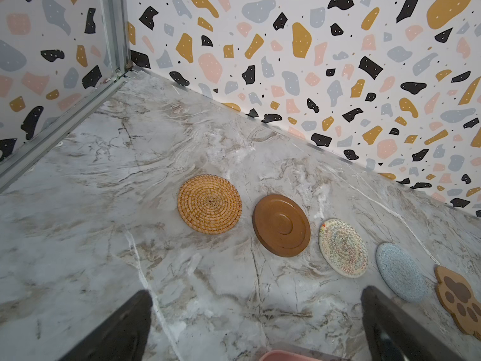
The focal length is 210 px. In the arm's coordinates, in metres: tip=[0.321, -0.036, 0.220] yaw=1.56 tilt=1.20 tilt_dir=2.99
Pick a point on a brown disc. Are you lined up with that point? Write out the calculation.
Brown disc: pixel (281, 225)
Where the gripper would land if lowered straight down: (187, 351)
Offset right in the picture ≈ 0.128 m
Offset up in the picture ≈ 0.170 m
Picture right, in the arm's axes = (cos(yaw), sin(yaw)) = (cos(1.56), sin(1.56)) = (0.011, 1.000)
Picture up, in the arm's axes = (-sin(yaw), cos(yaw)) = (-1.000, 0.011)
Move = offset right * picture right + offset up * picture up = 0.128 * (0.011, 1.000) + 0.170 * (-1.000, 0.011) = (-0.169, 0.130) m
Target = tip + move = (0.321, -0.036) + (-0.169, 0.130) = (0.152, 0.094) m
Length of the move = sqrt((-0.169)^2 + 0.130^2) = 0.213 m
Lined up (within 0.02 m)? 0.213 >= 0.02, so no
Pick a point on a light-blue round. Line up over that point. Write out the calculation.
Light-blue round: pixel (399, 270)
Where the gripper would land if lowered straight down: (187, 351)
Offset right in the picture ≈ 0.384 m
Offset up in the picture ≈ 0.126 m
Picture right, in the arm's axes = (cos(yaw), sin(yaw)) = (cos(1.56), sin(1.56)) = (0.011, 1.000)
Picture up, in the arm's axes = (-sin(yaw), cos(yaw)) = (-1.000, 0.011)
Move = offset right * picture right + offset up * picture up = 0.384 * (0.011, 1.000) + 0.126 * (-1.000, 0.011) = (-0.122, 0.385) m
Target = tip + move = (0.321, -0.036) + (-0.122, 0.385) = (0.199, 0.349) m
Length of the move = sqrt((-0.122)^2 + 0.385^2) = 0.404 m
Lined up to begin with (within 0.02 m)? 0.404 >= 0.02, so no
